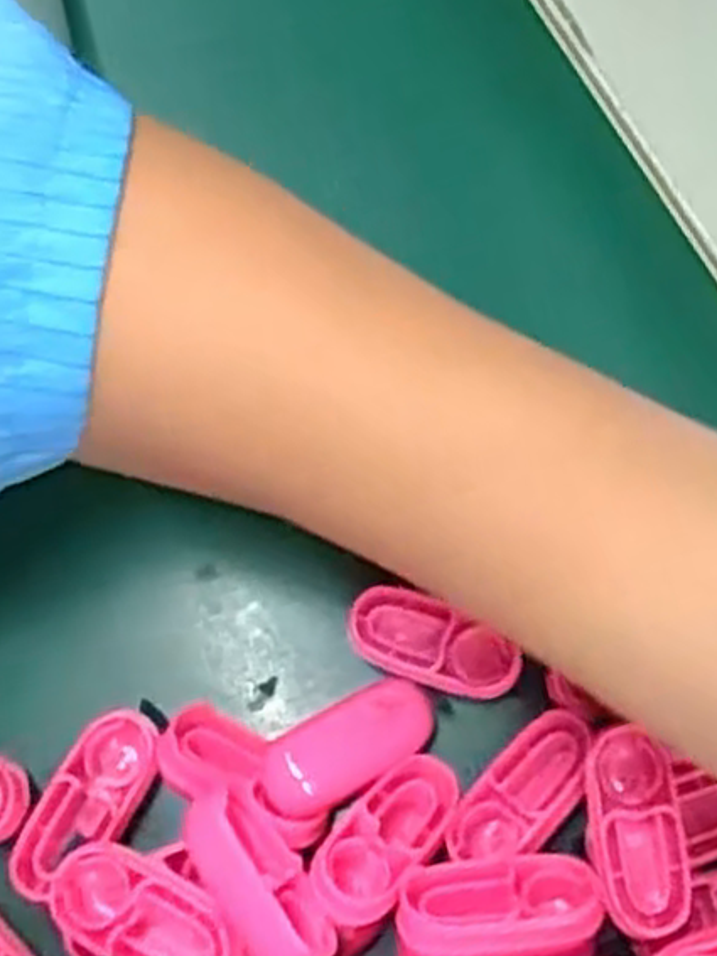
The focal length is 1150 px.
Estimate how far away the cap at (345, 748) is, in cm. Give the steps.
Opposite edges: (265, 798), (429, 699)
True size ≈ 3.5 cm
Size in the image = sqrt((429 - 265)^2 + (798 - 699)^2) = 192 px
Depth = focal length * true size / size in the image = 1150 * 3.5 / 192 = 21.0 cm
